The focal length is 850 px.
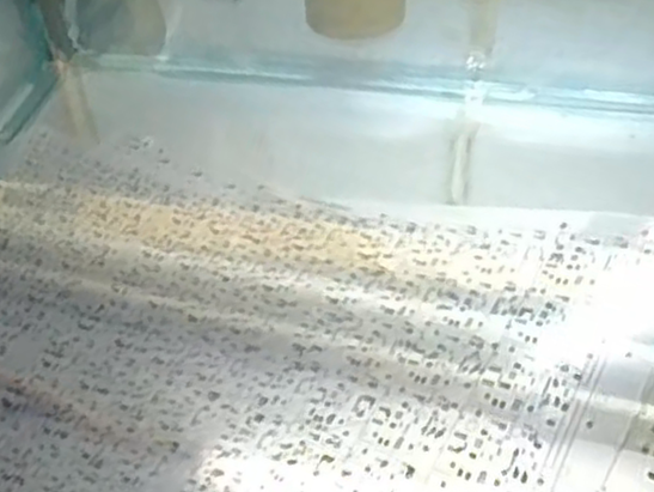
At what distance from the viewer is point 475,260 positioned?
1.150 ft

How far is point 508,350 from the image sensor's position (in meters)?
0.309

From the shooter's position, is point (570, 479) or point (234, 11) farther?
point (234, 11)

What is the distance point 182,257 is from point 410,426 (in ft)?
0.668

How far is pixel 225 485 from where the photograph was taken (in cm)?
33.4

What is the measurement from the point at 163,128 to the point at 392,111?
11.23 inches

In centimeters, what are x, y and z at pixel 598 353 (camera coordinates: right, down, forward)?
(9.0, 3.5, 29.1)

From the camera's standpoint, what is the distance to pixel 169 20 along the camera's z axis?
0.907 metres

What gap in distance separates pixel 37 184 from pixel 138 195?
7.8 centimetres

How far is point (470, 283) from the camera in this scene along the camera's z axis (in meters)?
0.343

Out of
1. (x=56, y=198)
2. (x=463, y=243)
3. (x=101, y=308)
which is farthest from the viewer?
(x=56, y=198)

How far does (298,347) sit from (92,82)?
71.5 cm

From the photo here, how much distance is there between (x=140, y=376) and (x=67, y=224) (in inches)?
5.77

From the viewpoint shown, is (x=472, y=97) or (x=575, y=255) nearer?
(x=575, y=255)

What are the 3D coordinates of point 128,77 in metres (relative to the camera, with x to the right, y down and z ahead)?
(-0.237, -0.202, 0.990)

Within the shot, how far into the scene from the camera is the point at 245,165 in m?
1.067

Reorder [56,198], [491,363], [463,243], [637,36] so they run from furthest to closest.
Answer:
[637,36] → [56,198] → [463,243] → [491,363]

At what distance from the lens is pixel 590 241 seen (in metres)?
0.326

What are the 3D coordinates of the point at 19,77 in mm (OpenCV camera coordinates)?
(-350, -192, 936)

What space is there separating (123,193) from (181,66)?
47.1cm

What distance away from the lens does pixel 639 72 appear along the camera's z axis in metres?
0.879

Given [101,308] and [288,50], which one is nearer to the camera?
[101,308]

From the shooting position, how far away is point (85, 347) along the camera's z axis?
443 mm
